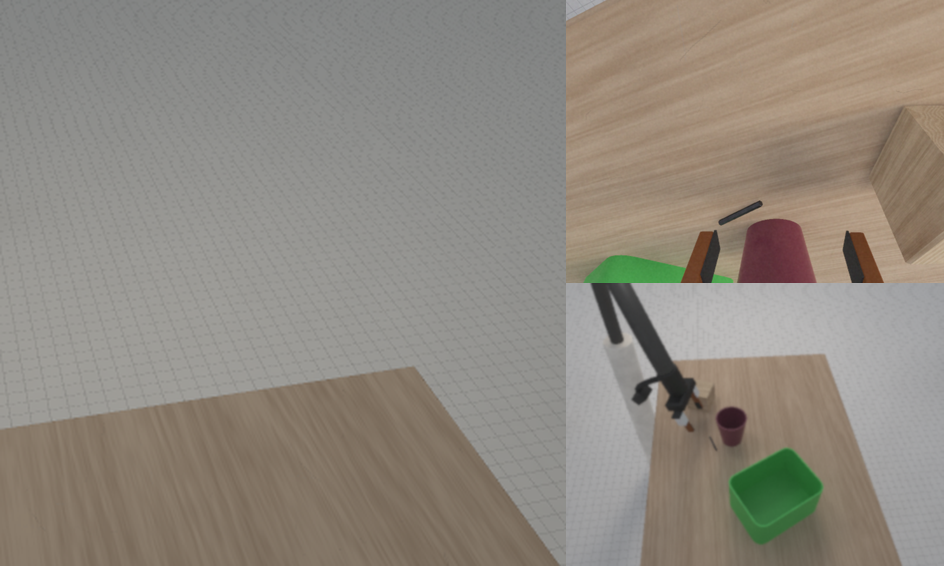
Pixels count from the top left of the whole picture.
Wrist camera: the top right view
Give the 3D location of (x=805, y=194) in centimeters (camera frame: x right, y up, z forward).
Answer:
(3.9, -4.1, 16.8)

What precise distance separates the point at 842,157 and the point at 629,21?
5.01 inches

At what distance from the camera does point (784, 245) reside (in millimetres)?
174

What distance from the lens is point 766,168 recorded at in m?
0.15

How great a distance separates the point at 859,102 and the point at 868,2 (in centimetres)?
4.5

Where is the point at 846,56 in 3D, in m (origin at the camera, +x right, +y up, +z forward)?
(0.040, 0.037, 0.096)

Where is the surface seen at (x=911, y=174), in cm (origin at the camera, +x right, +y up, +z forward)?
(7.7, -1.6, 10.4)

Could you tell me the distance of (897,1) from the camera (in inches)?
3.20

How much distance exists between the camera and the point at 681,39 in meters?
0.09

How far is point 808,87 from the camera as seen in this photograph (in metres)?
0.11

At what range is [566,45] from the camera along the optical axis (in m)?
0.10

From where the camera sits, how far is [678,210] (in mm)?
186

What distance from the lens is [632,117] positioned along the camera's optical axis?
122 millimetres

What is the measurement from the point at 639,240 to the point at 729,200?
118 mm

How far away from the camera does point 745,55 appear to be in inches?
3.83
